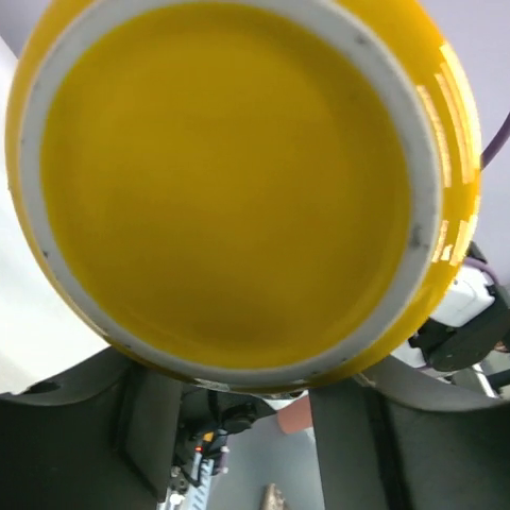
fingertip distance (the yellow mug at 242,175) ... 0.087 meters
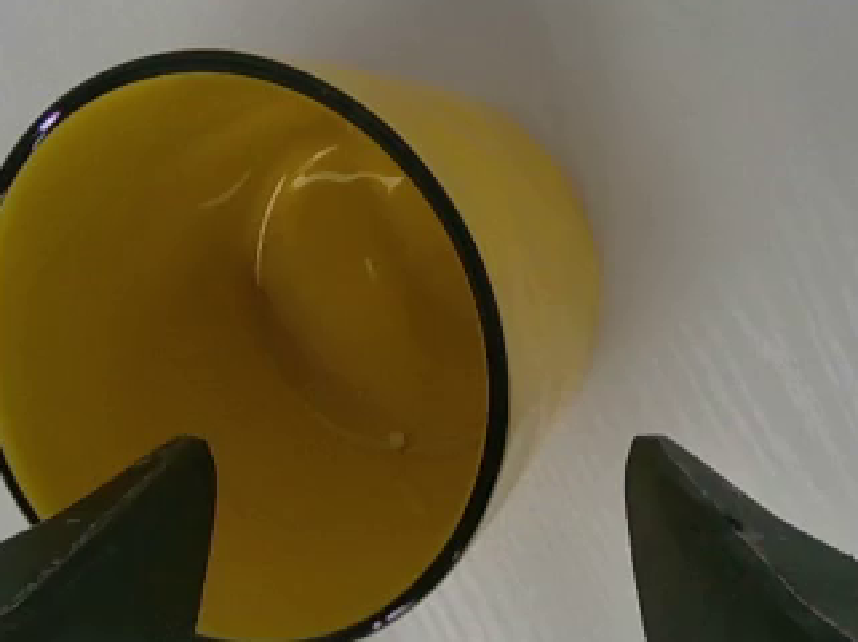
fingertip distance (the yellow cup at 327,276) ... 0.087 meters
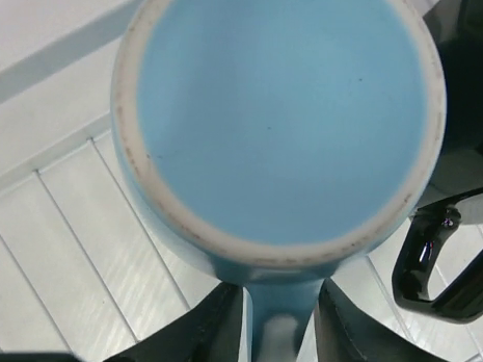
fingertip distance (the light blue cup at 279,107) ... 0.091 meters
